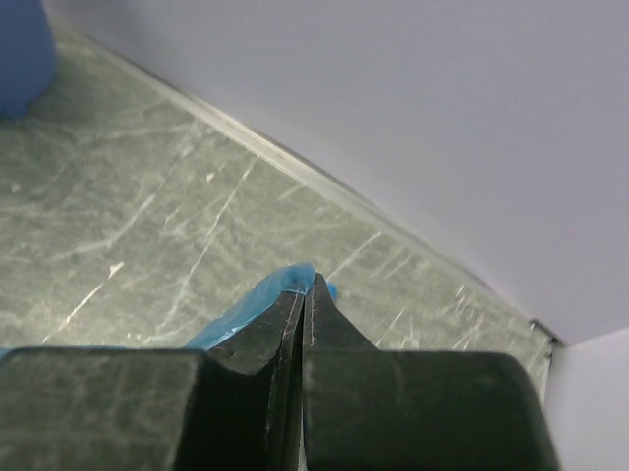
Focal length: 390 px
The camera depth at pixel 496,277 is 63.9 centimetres.
Going straight from pixel 124,96 to pixel 260,237 covers 34.0 centimetres.
The distance from the camera to pixel 548,188 is 48.6 centimetres.
The camera depth at pixel 260,237 is 57.6 centimetres.
Relative to the camera, pixel 389,65 sits at a depth of 48.4 centimetres.
Pixel 171,37 sits 62.3 centimetres from the camera.
The distance from the camera to pixel 124,96 comes out to 63.7 centimetres.
